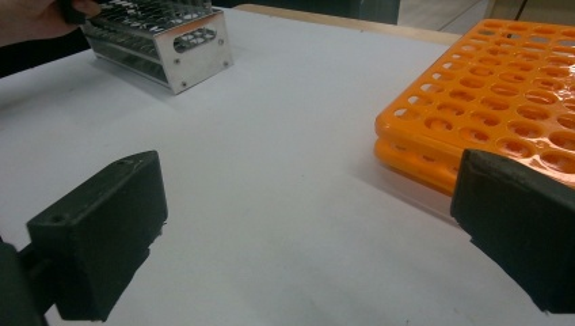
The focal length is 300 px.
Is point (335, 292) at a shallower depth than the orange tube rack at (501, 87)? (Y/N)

Y

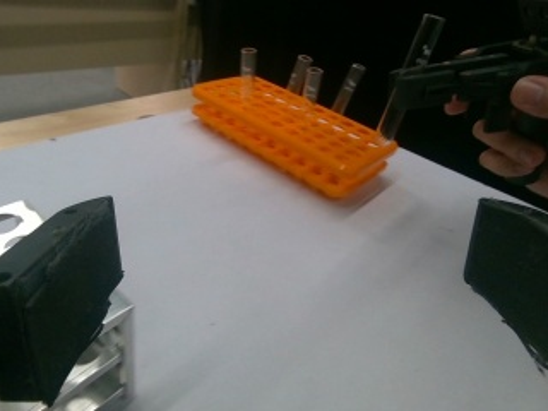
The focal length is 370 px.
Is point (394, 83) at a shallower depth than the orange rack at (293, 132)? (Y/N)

Y

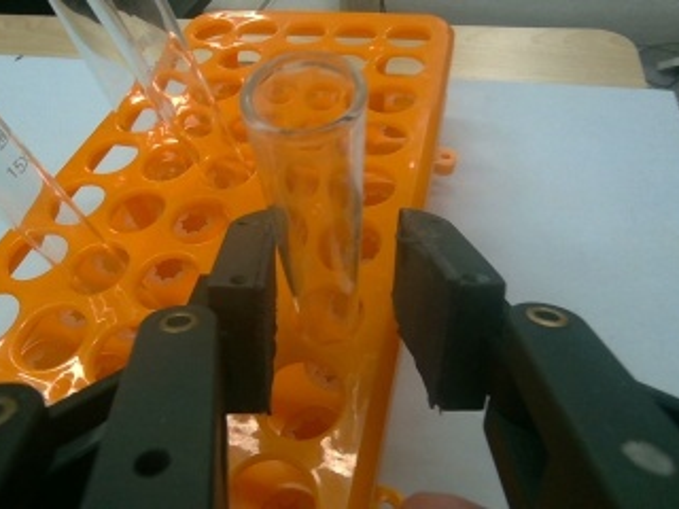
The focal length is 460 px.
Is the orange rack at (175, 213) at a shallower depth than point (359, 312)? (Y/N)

N

